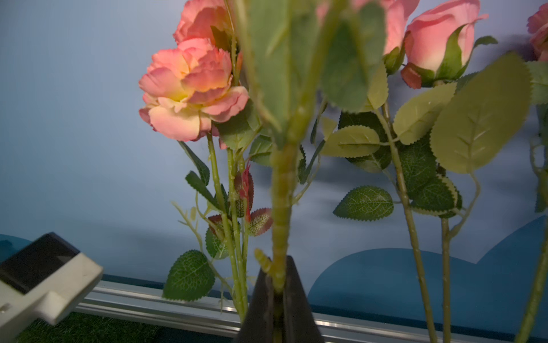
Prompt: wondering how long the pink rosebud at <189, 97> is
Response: Roughly 70 mm.

